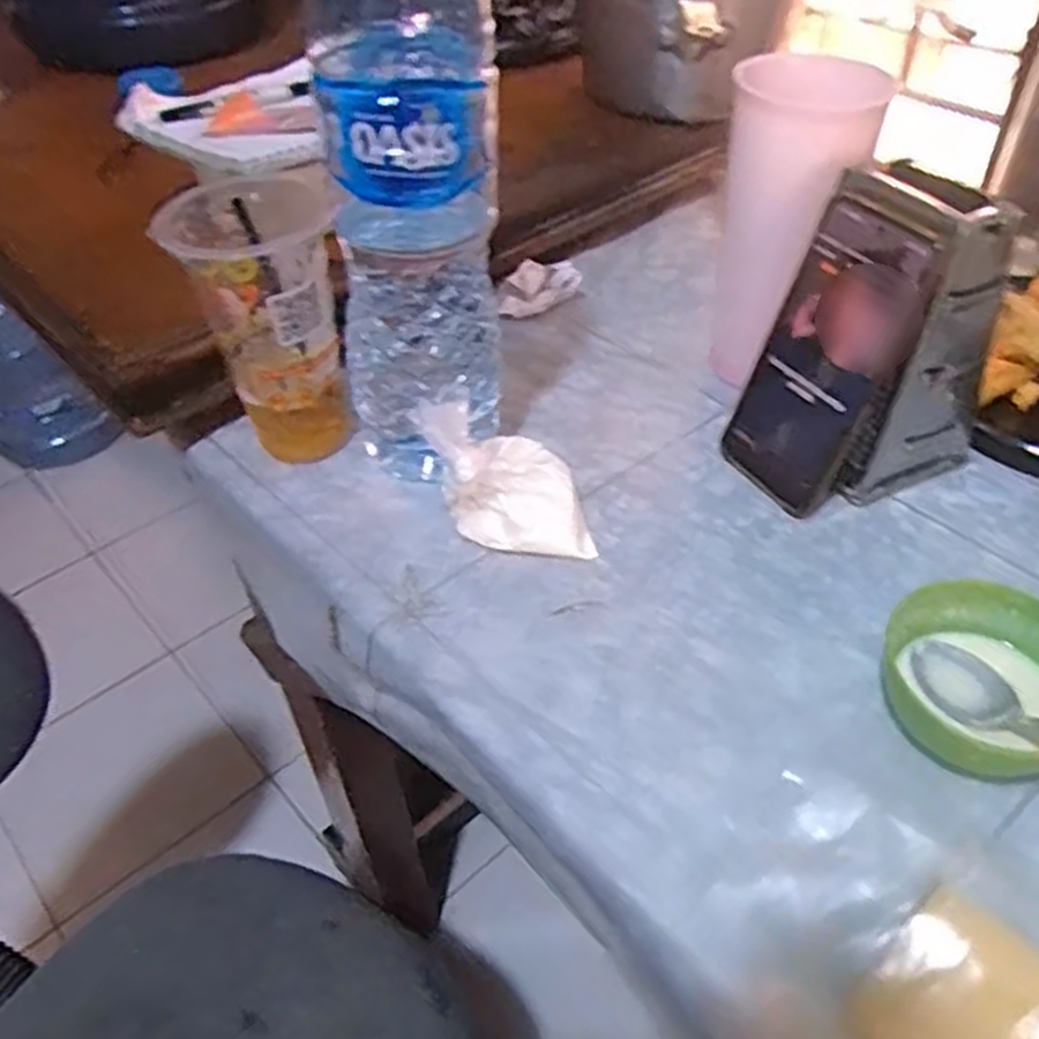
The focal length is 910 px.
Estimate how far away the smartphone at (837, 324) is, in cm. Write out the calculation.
Edge pixels: (912, 189), (771, 499)
Physical size across the view: about 19.0 cm
Size in the image = sqrt((912 - 771)^2 + (499 - 189)^2) = 341 px
Distance = focal length * physical size / size in the image = 910 * 19.0 / 341 = 50.7 cm
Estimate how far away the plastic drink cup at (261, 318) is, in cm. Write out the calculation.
Edge pixels: (198, 184), (341, 449)
Physical size across the view: about 18.1 cm
Size in the image = sqrt((341 - 198)^2 + (449 - 184)^2) = 301 px
Distance = focal length * physical size / size in the image = 910 * 18.1 / 301 = 54.7 cm
